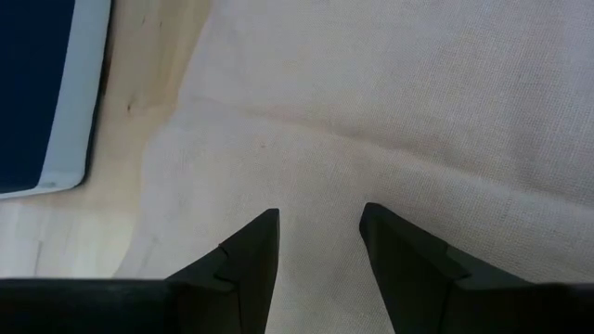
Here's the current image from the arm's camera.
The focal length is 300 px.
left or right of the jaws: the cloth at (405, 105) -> right
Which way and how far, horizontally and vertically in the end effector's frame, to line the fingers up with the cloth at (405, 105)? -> right by 0.028 m; up by 0.041 m
